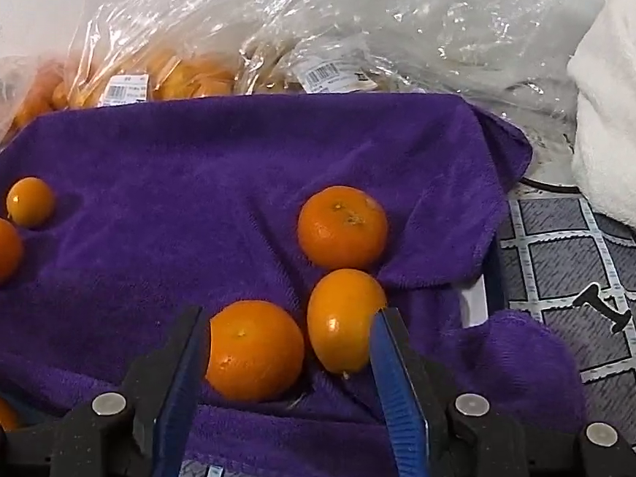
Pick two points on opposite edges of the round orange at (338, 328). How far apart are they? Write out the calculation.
Physical size ≈ 4.0 cm
Opposite edges: (326, 369), (357, 270)
Apparent size = sqrt((357 - 326)^2 + (369 - 270)^2) = 104 px
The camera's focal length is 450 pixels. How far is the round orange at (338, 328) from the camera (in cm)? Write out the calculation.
Distance from the camera = focal length * physical size / apparent size = 450 * 4.0 / 104 = 17.3 cm
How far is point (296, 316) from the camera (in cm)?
18.9
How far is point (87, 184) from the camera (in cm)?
29.6
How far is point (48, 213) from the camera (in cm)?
26.8
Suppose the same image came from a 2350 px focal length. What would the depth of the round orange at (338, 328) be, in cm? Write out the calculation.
Distance from the camera = focal length * physical size / apparent size = 2350 * 4.0 / 104 = 90.4 cm
